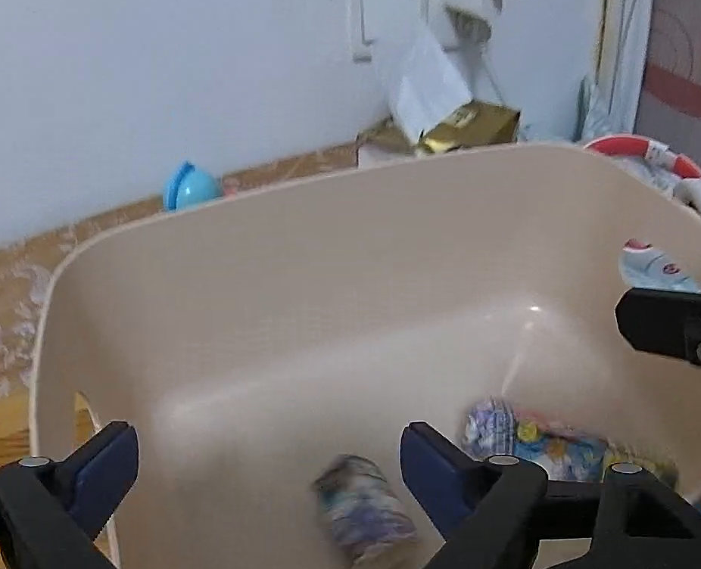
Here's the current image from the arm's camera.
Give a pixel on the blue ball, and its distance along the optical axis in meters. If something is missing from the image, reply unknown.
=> (189, 184), 0.394 meters
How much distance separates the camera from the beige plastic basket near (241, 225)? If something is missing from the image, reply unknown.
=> about 0.267 meters
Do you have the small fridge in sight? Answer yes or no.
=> no
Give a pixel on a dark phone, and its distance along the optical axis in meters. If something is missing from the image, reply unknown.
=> unknown
